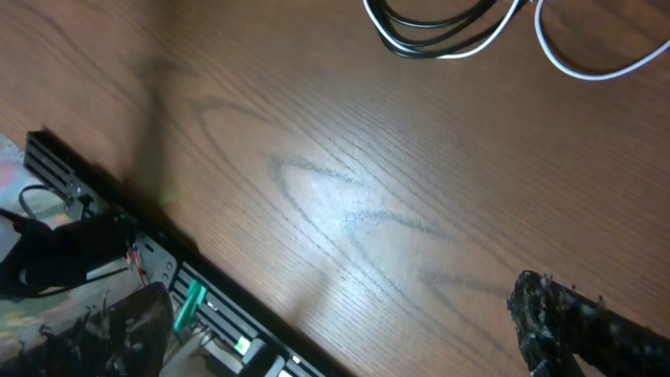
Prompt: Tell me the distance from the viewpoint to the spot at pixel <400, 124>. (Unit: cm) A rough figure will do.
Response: around 30 cm

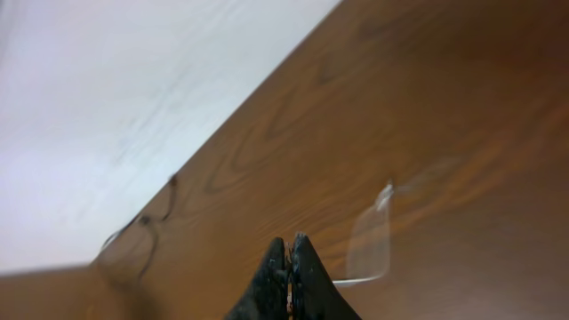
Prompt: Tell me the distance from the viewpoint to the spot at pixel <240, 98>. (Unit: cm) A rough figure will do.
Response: around 57 cm

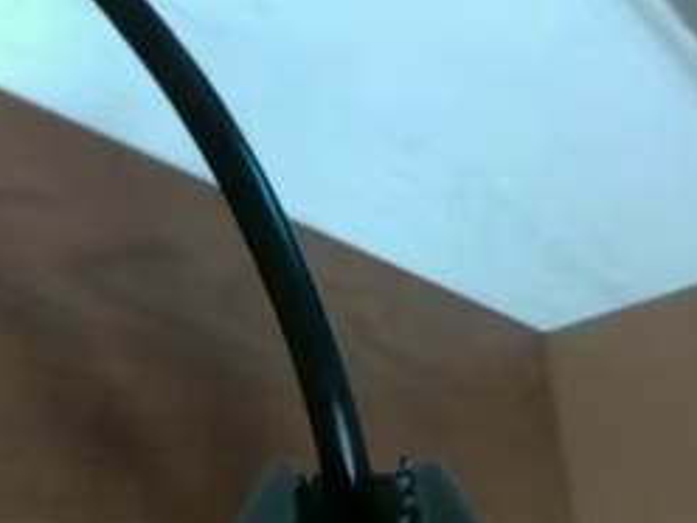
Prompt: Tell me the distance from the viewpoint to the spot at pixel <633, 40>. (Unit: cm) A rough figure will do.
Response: around 61 cm

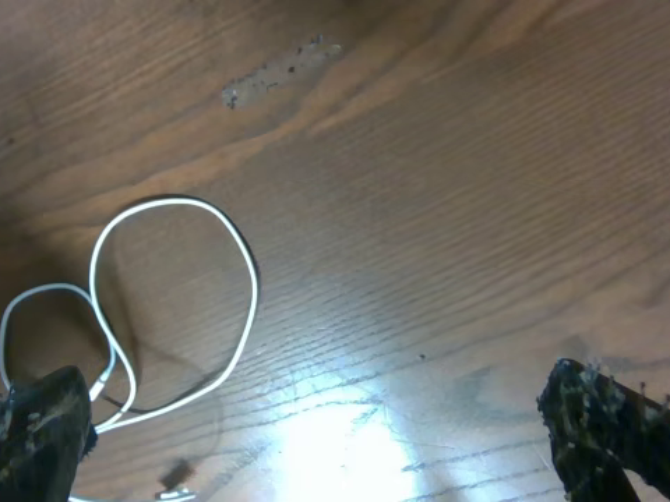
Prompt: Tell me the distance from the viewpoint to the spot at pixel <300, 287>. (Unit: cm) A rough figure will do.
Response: around 30 cm

